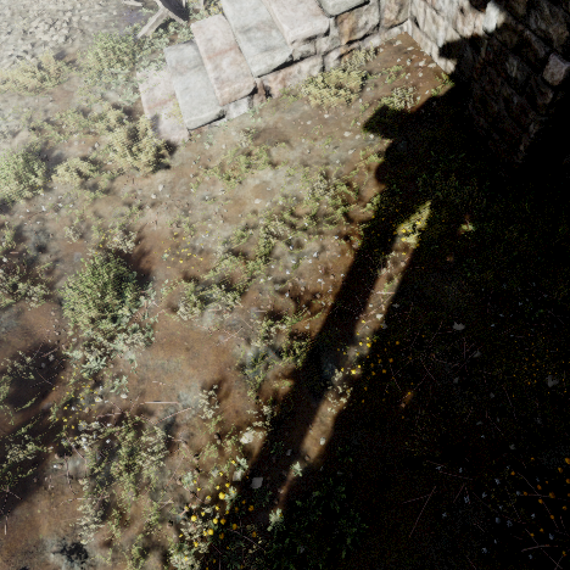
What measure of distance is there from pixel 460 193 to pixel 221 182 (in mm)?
3909

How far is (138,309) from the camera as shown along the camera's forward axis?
6.23 meters

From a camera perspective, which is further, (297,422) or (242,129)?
(242,129)

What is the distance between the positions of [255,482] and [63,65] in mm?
9642

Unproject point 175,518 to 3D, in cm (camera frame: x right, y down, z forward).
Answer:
(-125, 268, 480)

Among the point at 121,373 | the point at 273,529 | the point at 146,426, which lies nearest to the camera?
the point at 273,529

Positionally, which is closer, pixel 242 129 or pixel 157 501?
pixel 157 501

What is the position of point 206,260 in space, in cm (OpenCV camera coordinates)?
(-126, -43, 634)

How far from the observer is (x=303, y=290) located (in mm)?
5573

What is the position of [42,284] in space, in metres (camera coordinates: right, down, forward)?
(-4.06, -0.04, 6.75)

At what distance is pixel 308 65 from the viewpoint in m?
6.72

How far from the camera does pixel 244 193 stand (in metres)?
6.51

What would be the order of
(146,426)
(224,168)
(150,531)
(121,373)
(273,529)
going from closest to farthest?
(273,529) < (150,531) < (146,426) < (121,373) < (224,168)

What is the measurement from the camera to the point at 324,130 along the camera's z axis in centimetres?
638

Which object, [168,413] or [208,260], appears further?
[208,260]

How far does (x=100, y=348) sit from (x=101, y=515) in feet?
7.33

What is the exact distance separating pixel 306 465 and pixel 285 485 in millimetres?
310

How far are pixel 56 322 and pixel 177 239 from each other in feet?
7.64

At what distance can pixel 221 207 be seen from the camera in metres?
6.59

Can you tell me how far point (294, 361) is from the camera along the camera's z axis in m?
5.21

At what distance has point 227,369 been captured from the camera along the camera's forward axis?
17.9 feet

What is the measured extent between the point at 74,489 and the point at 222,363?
2.33 metres

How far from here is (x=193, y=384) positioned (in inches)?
217
